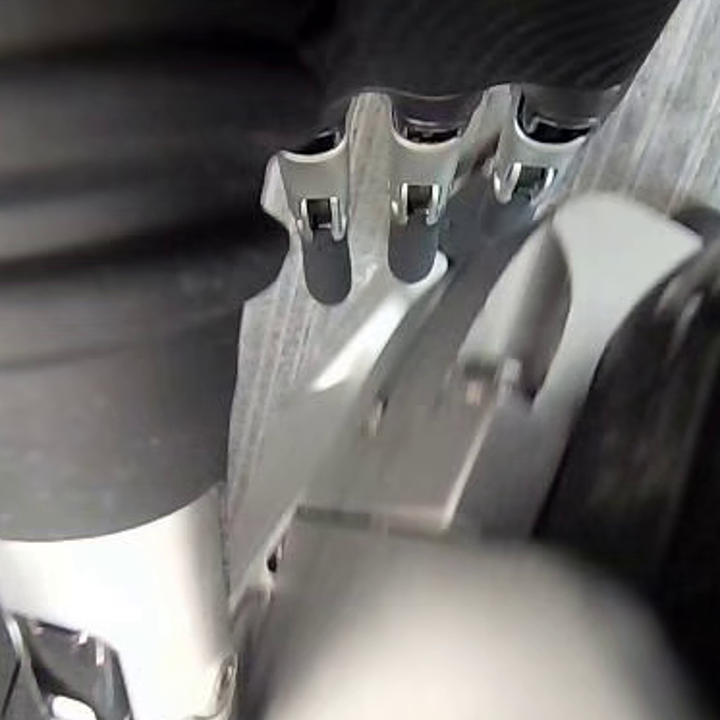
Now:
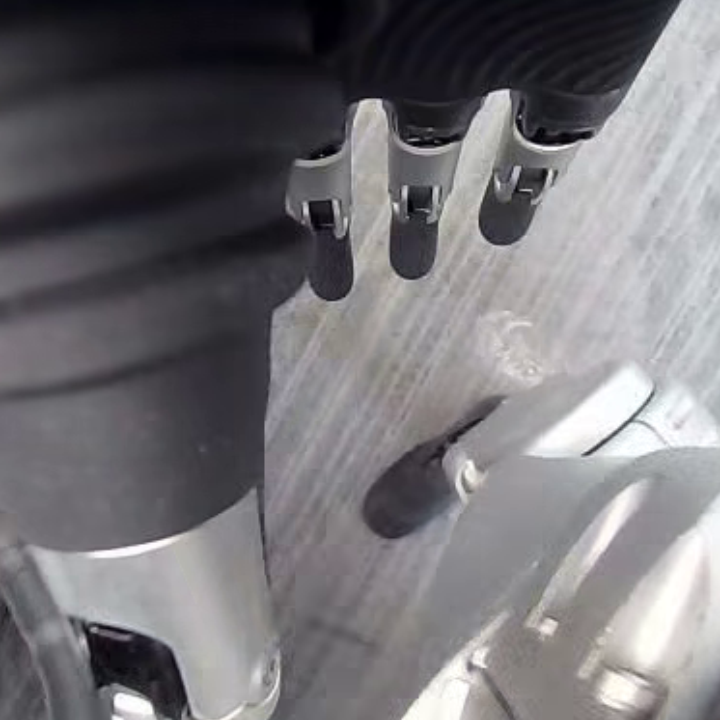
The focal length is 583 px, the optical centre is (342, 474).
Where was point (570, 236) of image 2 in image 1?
hidden
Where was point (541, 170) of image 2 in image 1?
on the gripper
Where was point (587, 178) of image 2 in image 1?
hidden
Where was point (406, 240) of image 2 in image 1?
on the gripper
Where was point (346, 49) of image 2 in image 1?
on the gripper
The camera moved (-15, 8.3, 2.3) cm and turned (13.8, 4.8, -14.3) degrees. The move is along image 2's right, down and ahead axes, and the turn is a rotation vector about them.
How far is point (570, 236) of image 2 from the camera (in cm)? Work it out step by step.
Same point in image 1: hidden, so can't triangulate
Depth ≈ 58.3 cm
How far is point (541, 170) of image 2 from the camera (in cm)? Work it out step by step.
Same point in image 1: it moves with the camera, so can't triangulate
Depth ≈ 15.4 cm
